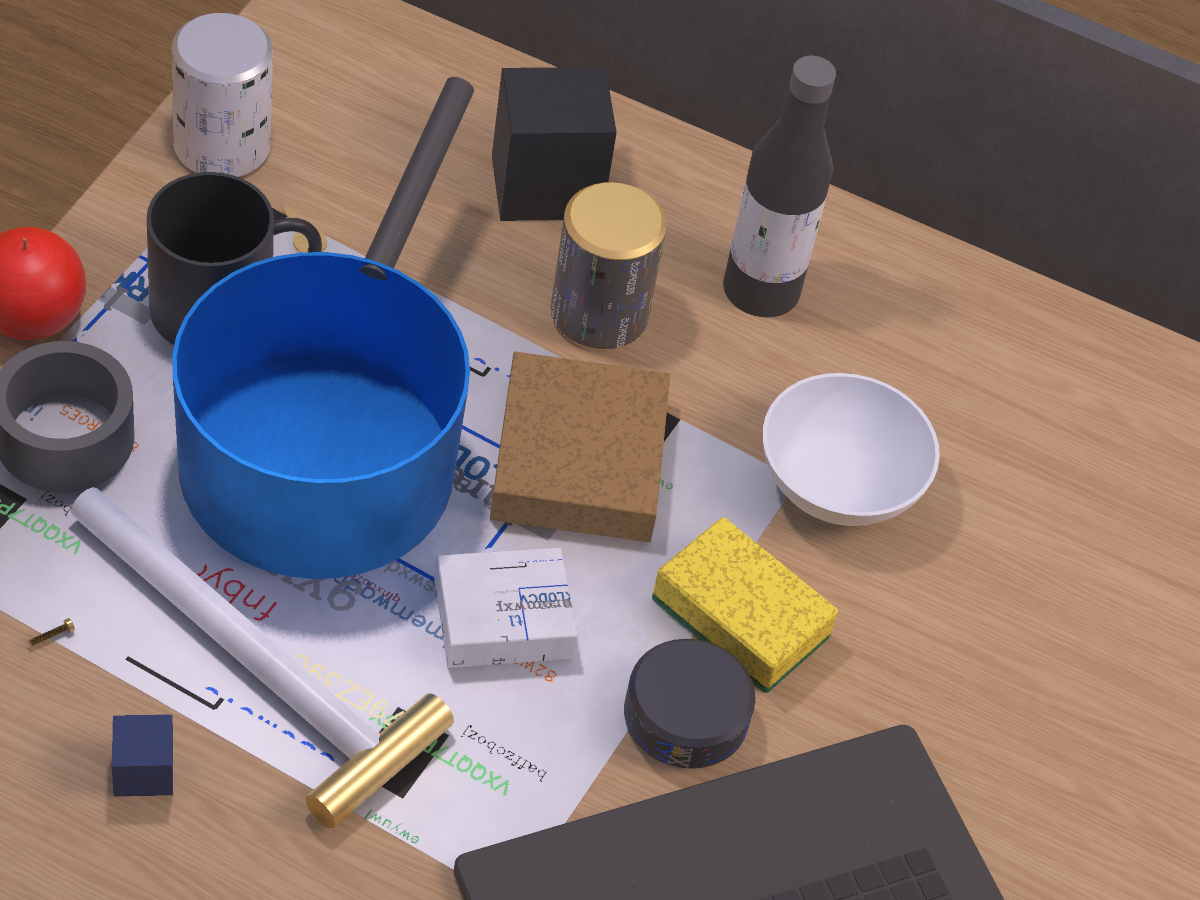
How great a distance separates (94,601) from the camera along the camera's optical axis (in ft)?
6.02

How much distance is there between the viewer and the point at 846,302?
2.07 meters

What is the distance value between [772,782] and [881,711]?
106mm

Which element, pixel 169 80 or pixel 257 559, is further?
pixel 169 80

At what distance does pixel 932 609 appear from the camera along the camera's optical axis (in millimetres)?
1908

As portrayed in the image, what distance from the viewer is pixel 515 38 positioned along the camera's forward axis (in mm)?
2358

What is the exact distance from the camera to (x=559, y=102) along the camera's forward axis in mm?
2031

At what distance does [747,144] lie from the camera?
2323 mm

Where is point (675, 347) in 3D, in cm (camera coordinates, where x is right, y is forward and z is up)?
(5.6, 202.7, 7.6)

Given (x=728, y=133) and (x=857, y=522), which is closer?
(x=857, y=522)

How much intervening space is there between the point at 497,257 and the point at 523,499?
25.1 centimetres

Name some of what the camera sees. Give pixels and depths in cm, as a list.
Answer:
- pot [325, 396]: 195.6 cm

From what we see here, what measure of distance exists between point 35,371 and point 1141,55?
86.1 cm

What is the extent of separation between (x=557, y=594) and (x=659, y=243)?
27.5 cm

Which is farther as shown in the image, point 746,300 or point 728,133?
point 728,133

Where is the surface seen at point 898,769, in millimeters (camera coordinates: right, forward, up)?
(199, 1810, -213)

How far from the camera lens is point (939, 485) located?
1.98 m

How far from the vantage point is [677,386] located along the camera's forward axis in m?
2.00
